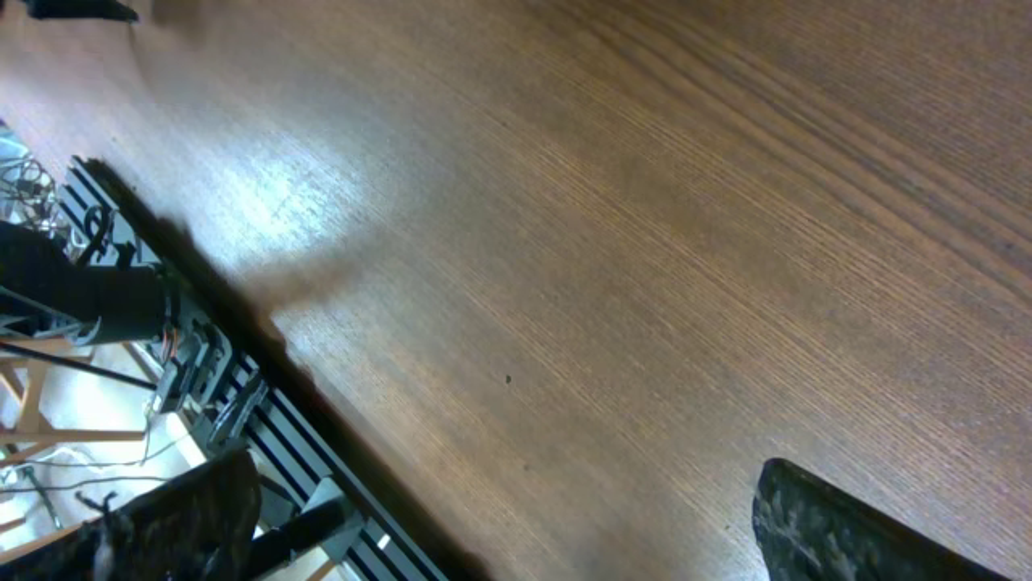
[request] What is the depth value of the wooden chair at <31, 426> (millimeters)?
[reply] ~1569 millimetres
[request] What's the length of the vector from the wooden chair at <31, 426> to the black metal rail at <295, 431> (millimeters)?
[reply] ~1769 millimetres
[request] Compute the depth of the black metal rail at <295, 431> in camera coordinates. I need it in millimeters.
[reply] ~396 millimetres
